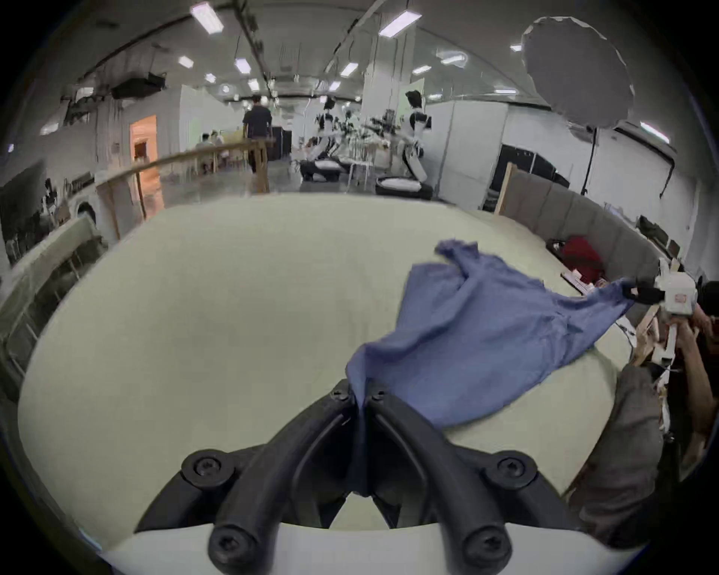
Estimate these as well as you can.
Judging by eye, point <184, 185> is one hundred forty-five inches from the camera.
From where the picture was taken, point <315, 182> is about one hundred thirty-three inches away.
The estimated depth of point <388, 319> from the camera is twelve inches.
Point <518, 241> sits deeper in the scene than point <268, 231>, by ten inches.
